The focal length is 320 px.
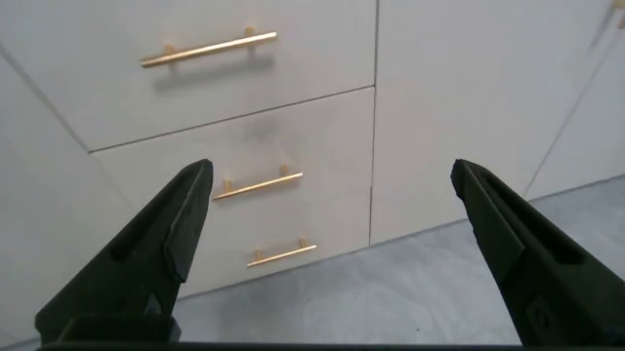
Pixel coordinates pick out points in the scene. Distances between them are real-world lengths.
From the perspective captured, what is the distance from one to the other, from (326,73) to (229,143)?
0.189 m

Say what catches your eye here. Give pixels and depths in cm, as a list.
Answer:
- top handle [208, 49]: 39.1 cm
- drawer fronts [244, 136]: 51.6 cm
- shorter bottom handle [281, 255]: 74.2 cm

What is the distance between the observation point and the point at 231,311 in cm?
82.9

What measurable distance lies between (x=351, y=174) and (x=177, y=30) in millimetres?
401

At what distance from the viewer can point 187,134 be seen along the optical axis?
0.483m

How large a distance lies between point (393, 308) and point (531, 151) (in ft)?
1.659

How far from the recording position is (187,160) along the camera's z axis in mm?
514

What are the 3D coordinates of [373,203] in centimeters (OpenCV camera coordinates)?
(14.6, 7.2, 74.9)

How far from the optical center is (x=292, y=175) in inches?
23.06

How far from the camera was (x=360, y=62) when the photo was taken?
0.489m

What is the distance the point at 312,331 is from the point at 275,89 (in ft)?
1.978

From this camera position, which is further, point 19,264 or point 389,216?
point 389,216

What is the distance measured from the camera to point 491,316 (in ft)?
2.530

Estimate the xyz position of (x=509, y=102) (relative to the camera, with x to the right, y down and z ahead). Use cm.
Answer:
(39.5, -13.8, 63.8)

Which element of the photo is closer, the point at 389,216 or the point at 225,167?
the point at 225,167

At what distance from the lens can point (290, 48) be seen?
44.0 centimetres

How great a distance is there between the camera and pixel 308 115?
52.4 cm
